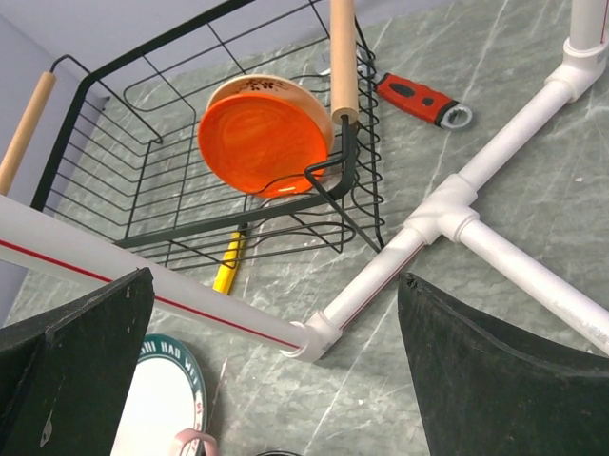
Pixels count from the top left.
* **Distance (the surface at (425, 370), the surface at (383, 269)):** 28.4 centimeters
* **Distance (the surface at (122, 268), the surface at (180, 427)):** 31.5 centimeters
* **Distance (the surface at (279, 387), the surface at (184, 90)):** 56.4 centimeters
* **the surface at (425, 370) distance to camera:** 11.6 centimeters
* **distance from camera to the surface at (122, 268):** 21.5 centimeters
